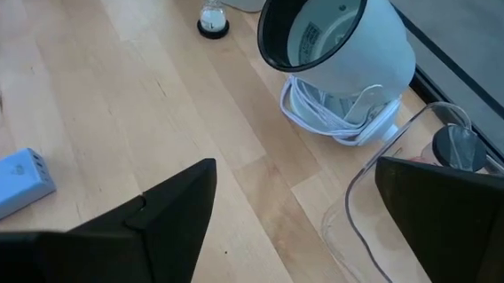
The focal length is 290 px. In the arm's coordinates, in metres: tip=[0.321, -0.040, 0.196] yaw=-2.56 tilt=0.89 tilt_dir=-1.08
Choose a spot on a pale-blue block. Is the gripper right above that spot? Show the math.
Pale-blue block: pixel (20, 179)
Spot straight below the gripper: (260, 246)
Error right in the picture ≈ -0.227 m
Error up in the picture ≈ 0.048 m
Picture right, in the arm's axes = (cos(yaw), sin(yaw)) = (cos(-2.56), sin(-2.56)) = (-0.836, -0.549)
Picture up, in the arm's axes = (-sin(yaw), cos(yaw)) = (0.549, -0.836)
Move = error right · picture right + error up · picture up = -0.227 · (-0.836, -0.549) + 0.048 · (0.549, -0.836) = (0.216, 0.084) m
New position = tip + move = (0.321, -0.040) + (0.216, 0.084) = (0.537, 0.044) m
Length of the move = √(0.216² + 0.084²) = 0.232 m
Lined up (within 0.02 m)? 0.232 ≥ 0.02, so no
